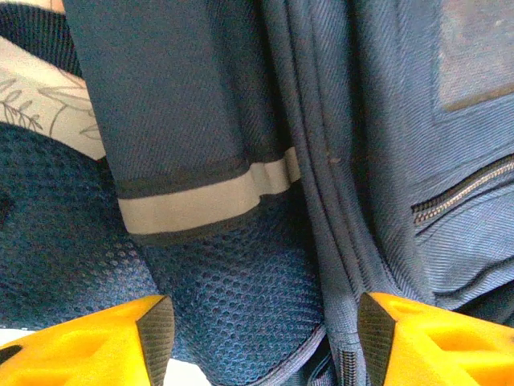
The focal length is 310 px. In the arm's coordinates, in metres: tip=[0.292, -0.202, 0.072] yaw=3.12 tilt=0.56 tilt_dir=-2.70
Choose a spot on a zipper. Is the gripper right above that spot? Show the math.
Zipper: at (455, 195)
Going straight down, the gripper lands at: (254, 297)
Error right in the picture ≈ 0.099 m
Error up in the picture ≈ 0.022 m
Picture right, in the arm's axes = (cos(yaw), sin(yaw)) = (cos(3.12), sin(3.12)) = (-1.000, 0.022)
Picture up, in the arm's axes = (-sin(yaw), cos(yaw)) = (-0.022, -1.000)
Move = error right × picture right + error up × picture up = 0.099 × (-1.000, 0.022) + 0.022 × (-0.022, -1.000) = (-0.099, -0.020) m
New position = tip + move = (0.292, -0.202) + (-0.099, -0.020) = (0.193, -0.222) m
Distance to move = √((-0.099)² + (-0.020)²) = 0.101 m
Lined up (within 0.02 m)? 0.101 ≥ 0.02, so no
